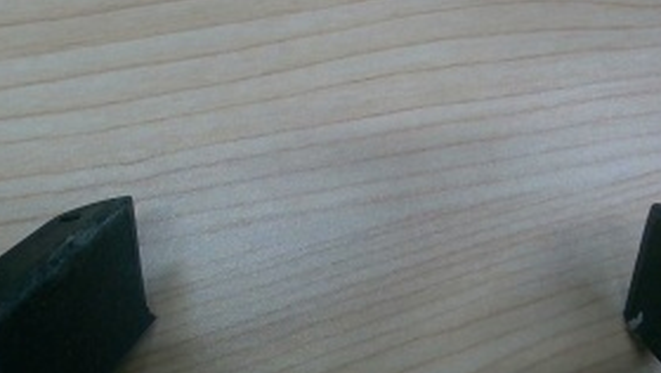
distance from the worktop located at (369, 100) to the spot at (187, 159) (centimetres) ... 4.3
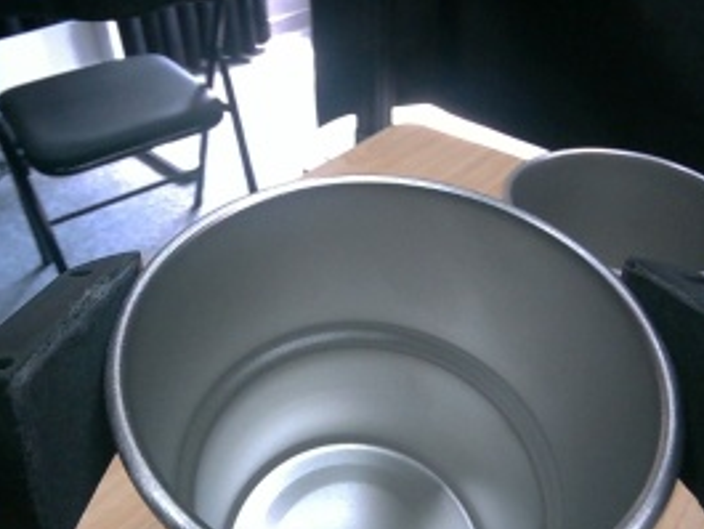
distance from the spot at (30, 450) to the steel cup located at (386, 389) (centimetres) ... 7.9
